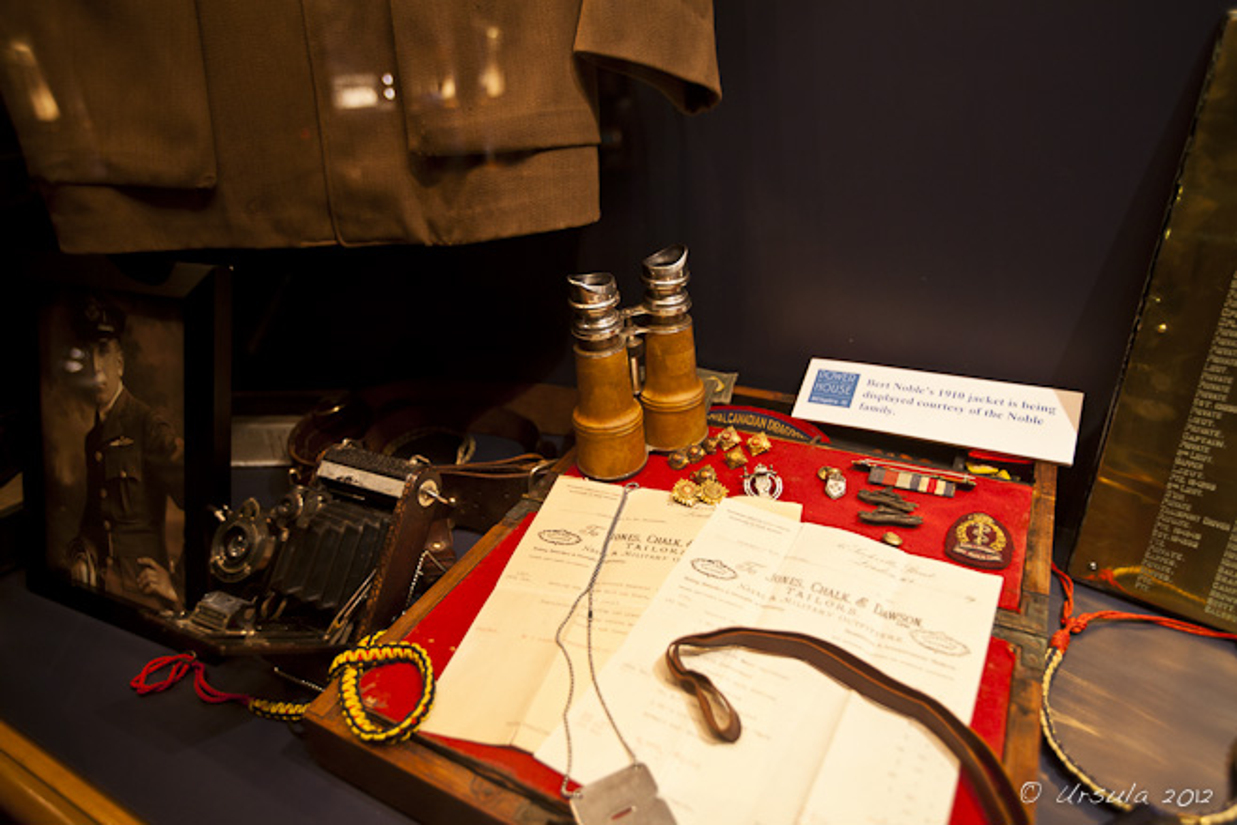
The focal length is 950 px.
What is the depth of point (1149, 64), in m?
0.587
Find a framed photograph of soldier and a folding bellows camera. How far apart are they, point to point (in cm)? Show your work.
Framed photograph of soldier: at (126, 433), depth ≈ 68.0 cm
Folding bellows camera: at (324, 555), depth ≈ 61.6 cm
Gap in the image plane ≈ 17.9 cm
Depth gap = 68.0 - 61.6 = 6.4 cm
Total distance = sqrt(gap in the image plane^2 + depth gap^2) = sqrt(17.9^2 + 6.4^2) = 19.0 cm
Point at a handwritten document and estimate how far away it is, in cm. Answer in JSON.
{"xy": [540, 600], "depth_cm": 58.1}
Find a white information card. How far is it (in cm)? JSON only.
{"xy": [944, 408], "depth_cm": 70.0}
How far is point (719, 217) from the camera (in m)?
0.755
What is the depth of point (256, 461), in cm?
87.0
